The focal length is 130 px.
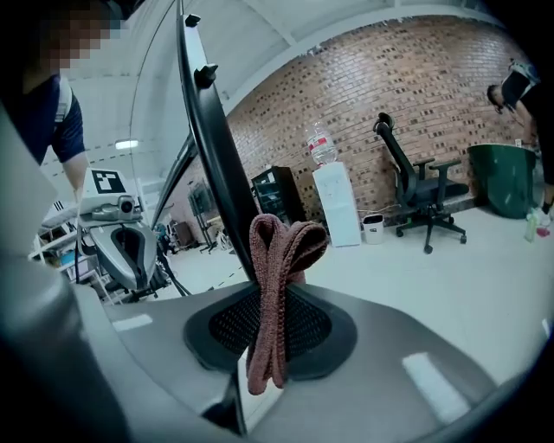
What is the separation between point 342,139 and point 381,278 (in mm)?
1347

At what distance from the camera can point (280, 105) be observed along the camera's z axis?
1.374 m

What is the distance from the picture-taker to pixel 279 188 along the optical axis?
1.353 m

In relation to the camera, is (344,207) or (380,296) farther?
(344,207)

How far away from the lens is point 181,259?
3.103m

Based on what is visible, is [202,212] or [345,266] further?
[202,212]

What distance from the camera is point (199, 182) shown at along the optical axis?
2.566 metres

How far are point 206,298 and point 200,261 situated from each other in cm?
278.0

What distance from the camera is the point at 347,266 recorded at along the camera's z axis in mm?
915

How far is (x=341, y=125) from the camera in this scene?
1.126 metres

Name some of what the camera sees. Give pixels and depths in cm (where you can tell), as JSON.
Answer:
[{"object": "office chair", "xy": [415, 187]}, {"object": "folded cloth", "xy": [274, 277], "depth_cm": 9.8}]

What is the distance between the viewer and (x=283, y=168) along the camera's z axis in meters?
1.486

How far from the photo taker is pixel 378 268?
0.742m

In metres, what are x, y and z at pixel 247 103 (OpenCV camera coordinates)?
(-0.381, -1.771, 1.580)

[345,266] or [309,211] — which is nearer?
[345,266]

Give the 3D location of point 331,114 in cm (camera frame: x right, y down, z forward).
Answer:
(64.3, -115.4, 113.3)

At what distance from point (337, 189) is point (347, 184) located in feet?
0.330

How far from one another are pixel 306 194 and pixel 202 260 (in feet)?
7.695
